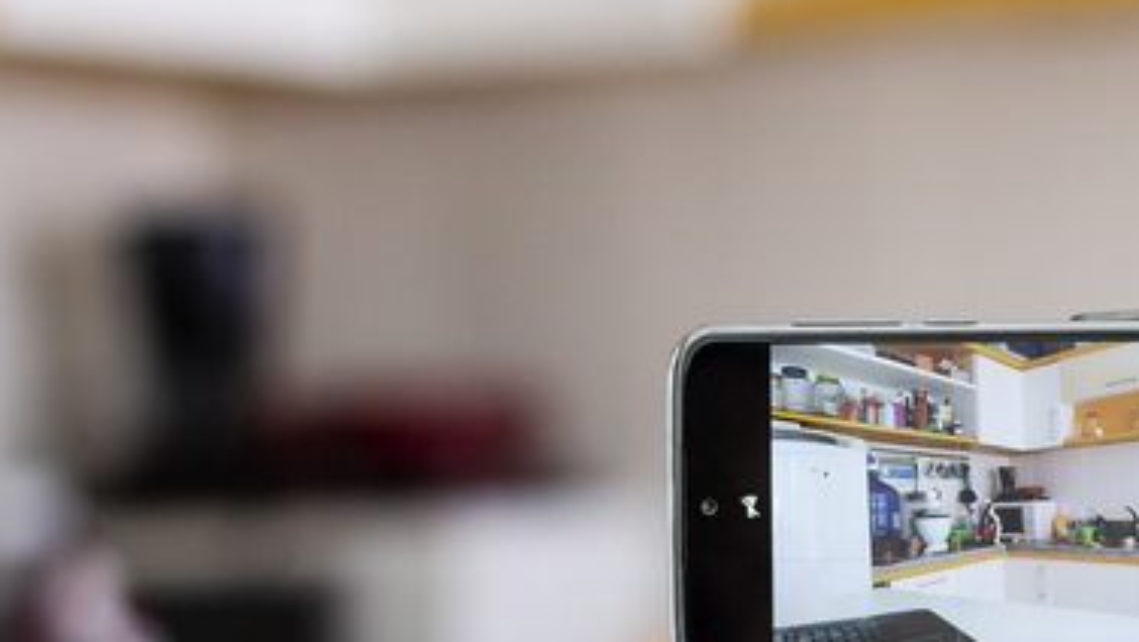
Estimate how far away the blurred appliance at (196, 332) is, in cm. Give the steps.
Endpoints: (196, 212), (200, 491)
Actual size ≈ 32.0 cm
Apparent size = √((200 - 196)² + (491 - 212)²) = 279 px
Focal length ≈ 2670 px
Distance = focal length · actual size / apparent size = 2670 · 32.0 / 279 = 306.2 cm
